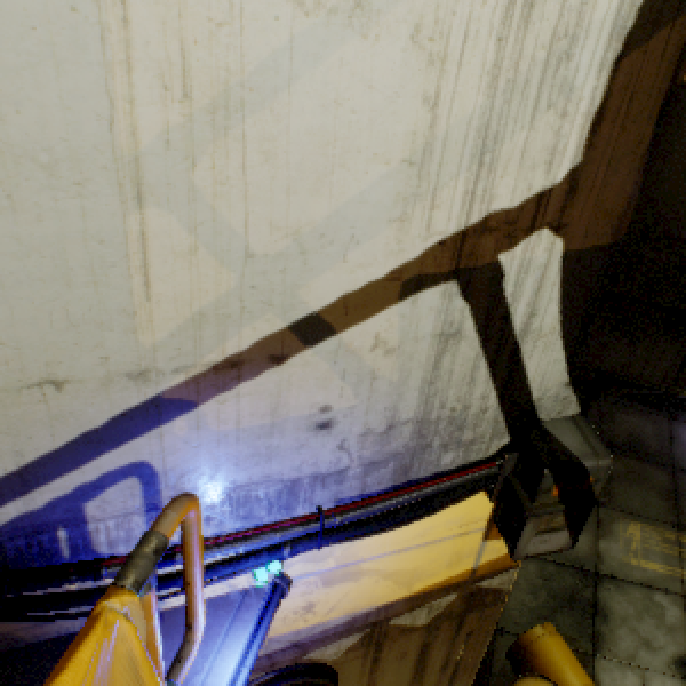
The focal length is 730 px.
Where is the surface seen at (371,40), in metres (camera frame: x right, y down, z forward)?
(0.11, -0.97, 2.41)

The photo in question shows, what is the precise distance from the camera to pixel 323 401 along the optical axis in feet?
11.0

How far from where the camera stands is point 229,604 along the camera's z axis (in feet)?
12.9

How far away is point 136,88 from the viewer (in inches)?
91.2

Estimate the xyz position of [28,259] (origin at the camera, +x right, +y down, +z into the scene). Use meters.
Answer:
(-0.97, -0.26, 2.56)

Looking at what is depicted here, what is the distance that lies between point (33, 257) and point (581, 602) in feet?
34.5

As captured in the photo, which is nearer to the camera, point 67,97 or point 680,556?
point 67,97

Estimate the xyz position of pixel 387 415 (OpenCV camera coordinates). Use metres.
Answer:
(0.24, 0.35, 3.56)

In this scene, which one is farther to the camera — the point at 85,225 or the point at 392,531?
the point at 392,531

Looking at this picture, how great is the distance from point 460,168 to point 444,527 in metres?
2.38

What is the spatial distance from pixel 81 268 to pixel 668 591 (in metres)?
11.4

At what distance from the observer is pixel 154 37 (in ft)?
7.35

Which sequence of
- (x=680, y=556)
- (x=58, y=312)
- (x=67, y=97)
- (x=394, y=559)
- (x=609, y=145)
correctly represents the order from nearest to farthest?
(x=67, y=97) → (x=58, y=312) → (x=609, y=145) → (x=394, y=559) → (x=680, y=556)

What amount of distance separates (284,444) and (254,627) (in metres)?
1.14

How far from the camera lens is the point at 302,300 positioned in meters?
2.98

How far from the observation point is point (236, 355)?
10.0 ft

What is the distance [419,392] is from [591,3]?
6.02ft

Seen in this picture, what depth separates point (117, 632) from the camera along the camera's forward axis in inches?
96.0

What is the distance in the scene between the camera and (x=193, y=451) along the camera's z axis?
331 centimetres

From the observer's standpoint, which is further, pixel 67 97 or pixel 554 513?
pixel 554 513

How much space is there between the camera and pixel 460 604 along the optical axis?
5067 millimetres

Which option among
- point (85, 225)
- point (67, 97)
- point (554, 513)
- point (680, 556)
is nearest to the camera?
point (67, 97)

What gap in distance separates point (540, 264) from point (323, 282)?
1.02 m
